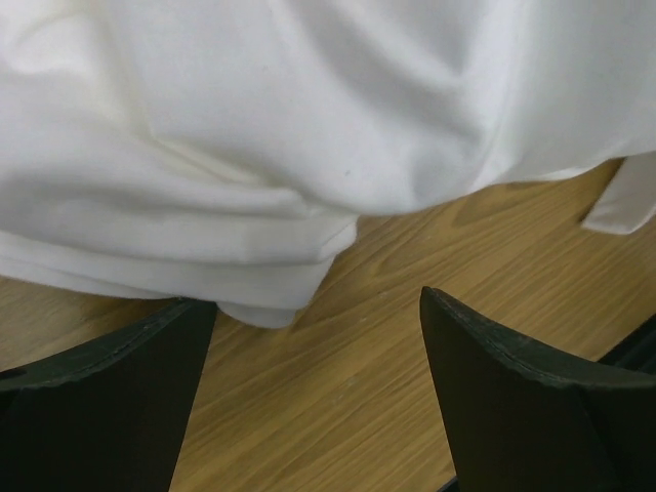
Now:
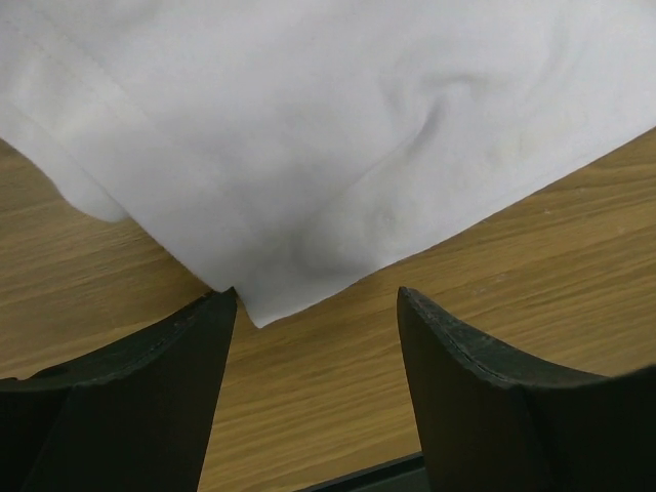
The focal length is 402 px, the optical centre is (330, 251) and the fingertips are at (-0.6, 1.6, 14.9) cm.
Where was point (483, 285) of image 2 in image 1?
[338, 393]
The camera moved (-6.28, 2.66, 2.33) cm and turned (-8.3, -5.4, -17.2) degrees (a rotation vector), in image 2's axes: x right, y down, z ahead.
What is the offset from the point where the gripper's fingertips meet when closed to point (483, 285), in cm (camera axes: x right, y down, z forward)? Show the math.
Match in image 1: (338, 393)
Lens distortion: small
With the camera's turn undone = (338, 393) rotated by (8.3, 5.4, 17.2) degrees = (342, 333)
Parallax in x = 342 − 483 = -141 px
Pixels from centre = 342 − 330 = 12 px
Depth = (focal length × move right − pixels from centre × move ahead) / parallax = (402 × (-6.28) − 12 × 2.33) / (-141) = (-2524.56 − 27.96) / (-141) = -2552.52 / (-141) = 18.1 cm
Right of the camera = (x − centre x) × depth / focal length = (483 − 330) × 18.1 / 402 = 6.9 cm
Down from the camera = (y − centre y) × depth / focal length = (285 − 251) × 18.1 / 402 = 1.5 cm
From the fingertips = (right, down, depth) − fingertips = (6.9, 1.5, 18.1) − (-0.6, 1.6, 14.9) = (7.5, -0.1, 3.2) cm
Between the fingers? no
